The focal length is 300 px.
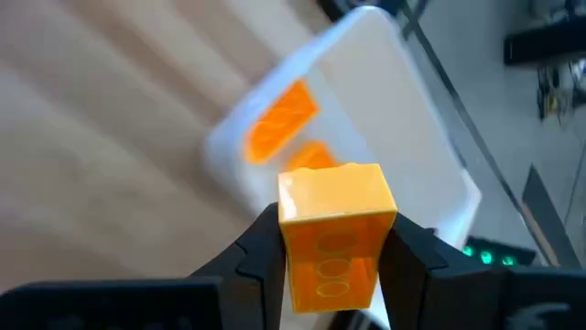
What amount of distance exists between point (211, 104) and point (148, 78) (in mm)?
42

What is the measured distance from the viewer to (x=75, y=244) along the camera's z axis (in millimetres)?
164

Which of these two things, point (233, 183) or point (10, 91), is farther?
point (233, 183)

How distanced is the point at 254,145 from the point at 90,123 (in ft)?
0.321

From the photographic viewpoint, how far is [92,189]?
0.551ft

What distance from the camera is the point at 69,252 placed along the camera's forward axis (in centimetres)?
16.2

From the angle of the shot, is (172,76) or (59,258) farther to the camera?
(172,76)

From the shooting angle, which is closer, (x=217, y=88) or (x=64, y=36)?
(x=64, y=36)

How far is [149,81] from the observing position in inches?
7.25

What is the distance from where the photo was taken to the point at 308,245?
0.085m

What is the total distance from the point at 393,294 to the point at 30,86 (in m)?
0.194

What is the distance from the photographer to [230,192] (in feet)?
0.714

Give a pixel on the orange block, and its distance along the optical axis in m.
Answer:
[334,233], 0.082 m

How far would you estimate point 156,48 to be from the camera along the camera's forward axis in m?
0.186

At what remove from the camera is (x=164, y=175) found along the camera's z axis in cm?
19.1

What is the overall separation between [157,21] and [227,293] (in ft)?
0.639

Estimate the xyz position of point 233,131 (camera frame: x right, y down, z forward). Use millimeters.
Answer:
(-45, -24, 207)

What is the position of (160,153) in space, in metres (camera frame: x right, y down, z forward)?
(-0.088, -0.008, 0.189)
